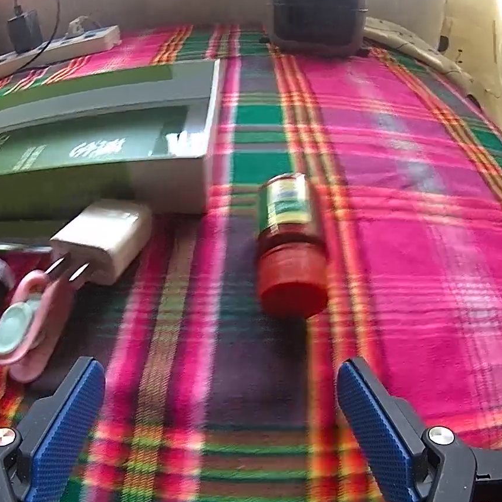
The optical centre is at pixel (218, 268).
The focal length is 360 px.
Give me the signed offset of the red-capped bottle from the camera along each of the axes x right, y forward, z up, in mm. (28, 131, 8)
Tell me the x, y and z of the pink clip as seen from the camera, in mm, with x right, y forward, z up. (-66, 136, -15)
